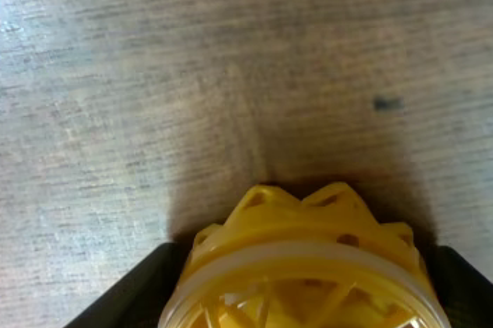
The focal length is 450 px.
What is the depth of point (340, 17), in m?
0.079
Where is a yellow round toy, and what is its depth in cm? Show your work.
Location: (303, 281)
Endpoints: (185, 267), (423, 267)
Size in the image = 423 - 185 = 238 px
Physical size ≈ 4.2 cm
Depth = focal length * physical size / size in the image = 450 * 4.2 / 238 = 7.9 cm
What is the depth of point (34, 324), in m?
0.106
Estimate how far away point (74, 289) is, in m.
0.102
